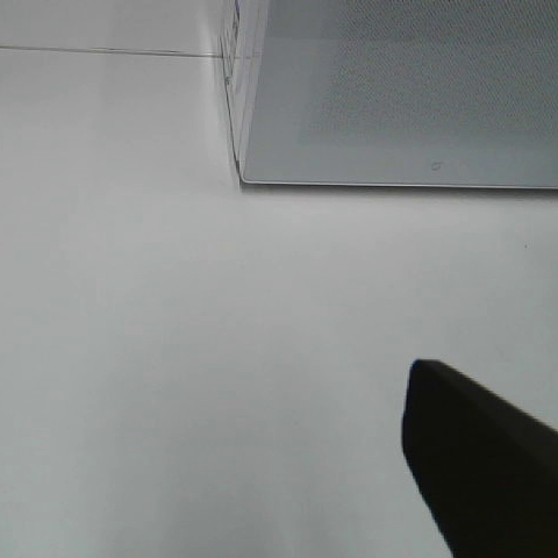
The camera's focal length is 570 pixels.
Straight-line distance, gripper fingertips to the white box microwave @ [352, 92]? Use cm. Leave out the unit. 38.7
